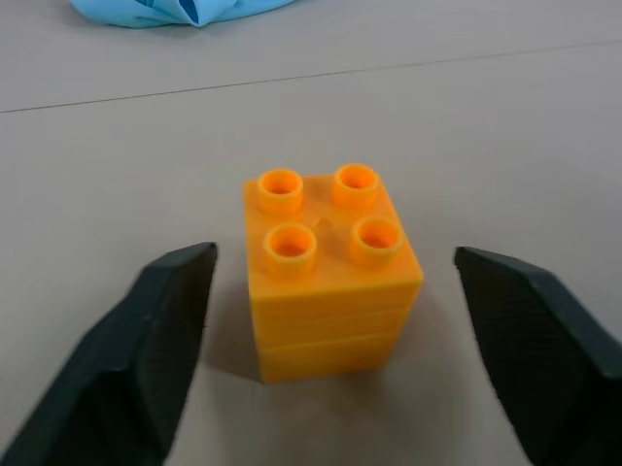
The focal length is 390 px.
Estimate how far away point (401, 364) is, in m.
0.10
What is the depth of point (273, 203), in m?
0.09
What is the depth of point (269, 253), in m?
0.07
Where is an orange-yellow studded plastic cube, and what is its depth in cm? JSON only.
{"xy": [329, 276], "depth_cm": 7.6}
